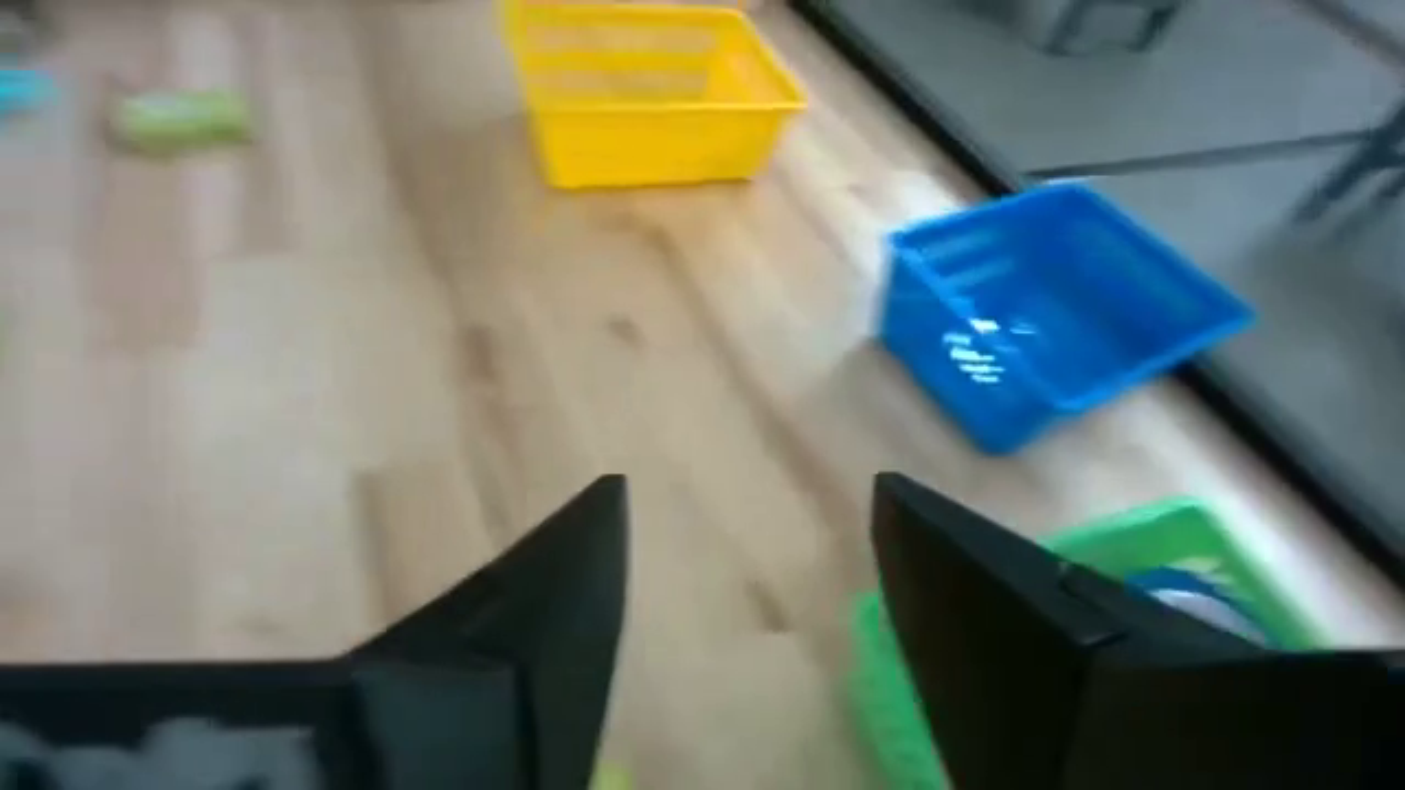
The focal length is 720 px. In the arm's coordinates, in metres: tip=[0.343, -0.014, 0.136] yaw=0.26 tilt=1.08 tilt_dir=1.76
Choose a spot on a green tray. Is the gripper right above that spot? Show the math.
Green tray: at (1142, 558)
Spot straight below the gripper: (668, 764)
Error right in the picture ≈ 0.168 m
Error up in the picture ≈ 0.066 m
Picture right, in the arm's axes = (cos(yaw), sin(yaw)) = (cos(0.26), sin(0.26)) = (0.966, 0.257)
Picture up, in the arm's axes = (-sin(yaw), cos(yaw)) = (-0.257, 0.966)
Move = error right × picture right + error up × picture up = 0.168 × (0.966, 0.257) + 0.066 × (-0.257, 0.966) = (0.145, 0.107) m
Target = tip + move = (0.343, -0.014) + (0.145, 0.107) = (0.488, 0.093) m
Length of the move = √(0.145² + 0.107²) = 0.180 m
Lined up (within 0.02 m)? 0.180 ≥ 0.02, so no
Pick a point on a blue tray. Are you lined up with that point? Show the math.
Blue tray: at (1054, 286)
Spot straight below the gripper: (668, 764)
Error right in the picture ≈ 0.216 m
Error up in the picture ≈ 0.258 m
Picture right, in the arm's axes = (cos(yaw), sin(yaw)) = (cos(0.26), sin(0.26)) = (0.966, 0.257)
Picture up, in the arm's axes = (-sin(yaw), cos(yaw)) = (-0.257, 0.966)
Move = error right × picture right + error up × picture up = 0.216 × (0.966, 0.257) + 0.258 × (-0.257, 0.966) = (0.142, 0.305) m
Target = tip + move = (0.343, -0.014) + (0.142, 0.305) = (0.485, 0.291) m
Length of the move = √(0.142² + 0.305²) = 0.336 m
Lined up (within 0.02 m)? 0.336 ≥ 0.02, so no
